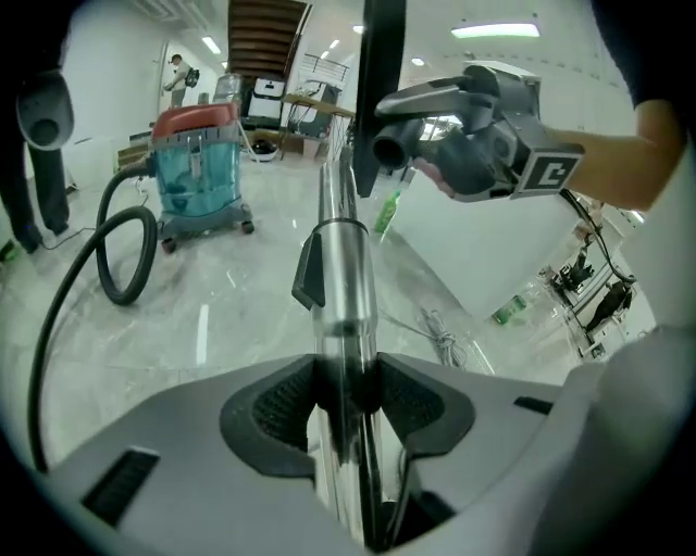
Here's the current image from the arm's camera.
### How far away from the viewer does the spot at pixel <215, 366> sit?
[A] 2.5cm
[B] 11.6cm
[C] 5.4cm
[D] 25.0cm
D

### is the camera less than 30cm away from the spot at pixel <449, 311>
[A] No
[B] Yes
A

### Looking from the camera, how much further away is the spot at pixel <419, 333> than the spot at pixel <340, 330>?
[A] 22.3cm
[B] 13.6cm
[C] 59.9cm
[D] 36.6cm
D

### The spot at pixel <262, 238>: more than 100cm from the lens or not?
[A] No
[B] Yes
A

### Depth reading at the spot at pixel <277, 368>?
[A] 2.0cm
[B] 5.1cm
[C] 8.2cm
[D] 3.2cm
C

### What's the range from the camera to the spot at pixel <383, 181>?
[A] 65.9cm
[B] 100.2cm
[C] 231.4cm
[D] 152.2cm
C

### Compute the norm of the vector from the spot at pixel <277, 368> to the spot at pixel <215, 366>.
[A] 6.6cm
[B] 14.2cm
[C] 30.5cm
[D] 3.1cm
C

